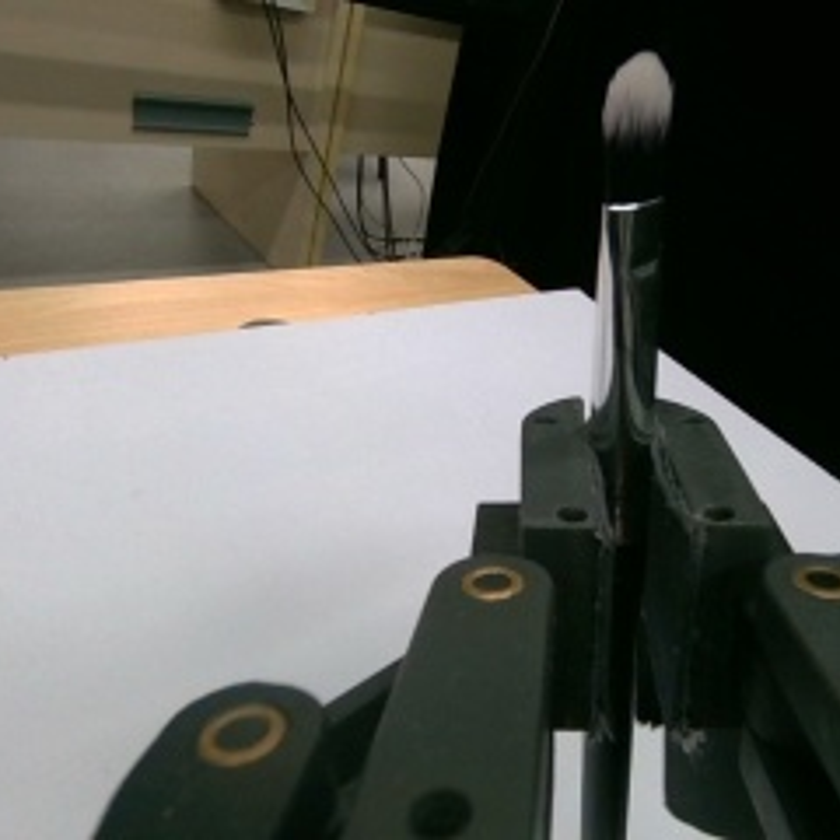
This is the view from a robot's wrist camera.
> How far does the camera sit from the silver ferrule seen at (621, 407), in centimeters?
approximately 9.1 centimeters
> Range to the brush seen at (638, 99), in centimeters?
approximately 8.4 centimeters
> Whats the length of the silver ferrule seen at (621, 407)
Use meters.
approximately 0.037 meters
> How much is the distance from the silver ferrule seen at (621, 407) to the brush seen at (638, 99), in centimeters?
approximately 3.5 centimeters
